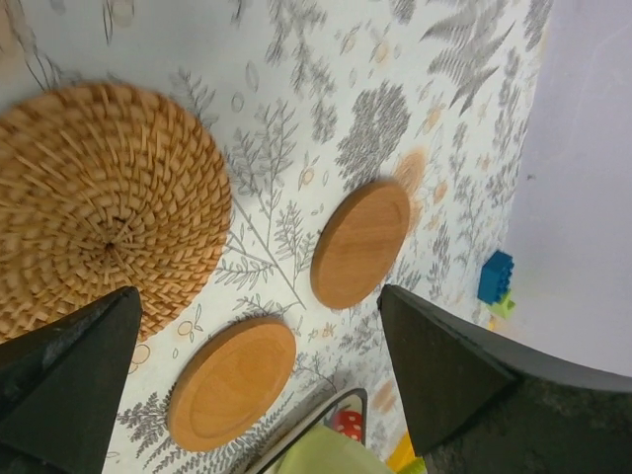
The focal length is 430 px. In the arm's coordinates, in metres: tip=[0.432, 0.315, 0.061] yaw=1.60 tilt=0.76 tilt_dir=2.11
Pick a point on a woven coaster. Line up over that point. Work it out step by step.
Woven coaster: at (81, 206)
Spot straight below the gripper: (193, 245)
Offset right in the image ≈ -0.040 m
Offset up in the image ≈ 0.031 m
Image right, in the arm's axes = (cos(yaw), sin(yaw)) = (cos(1.60), sin(1.60)) = (-0.029, 1.000)
Image up, in the arm's axes = (-sin(yaw), cos(yaw)) = (-1.000, -0.029)
Move = offset right × image right + offset up × image up = -0.040 × (-0.029, 1.000) + 0.031 × (-1.000, -0.029) = (-0.030, -0.041) m
Target = tip + move = (0.432, 0.315) + (-0.030, -0.041) = (0.402, 0.274) m
Distance to move = √((-0.030)² + (-0.041)²) = 0.051 m
Lined up before the move (within 0.02 m)? 0.051 ≥ 0.02, so no
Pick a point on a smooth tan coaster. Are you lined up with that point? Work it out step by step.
Smooth tan coaster: at (363, 234)
Spot straight below the gripper: (193, 245)
Offset right in the image ≈ 0.120 m
Offset up in the image ≈ -0.040 m (as if seen from straight overhead; perspective puts the point's pixel above the landing spot)
Image right, in the arm's axes = (cos(yaw), sin(yaw)) = (cos(1.60), sin(1.60)) = (-0.029, 1.000)
Image up, in the arm's axes = (-sin(yaw), cos(yaw)) = (-1.000, -0.029)
Move = offset right × image right + offset up × image up = 0.120 × (-0.029, 1.000) + (-0.040) × (-1.000, -0.029) = (0.037, 0.121) m
Target = tip + move = (0.432, 0.315) + (0.037, 0.121) = (0.469, 0.436) m
Distance to move = √(0.037² + 0.121²) = 0.127 m
Lined up (within 0.02 m)? 0.127 ≥ 0.02, so no
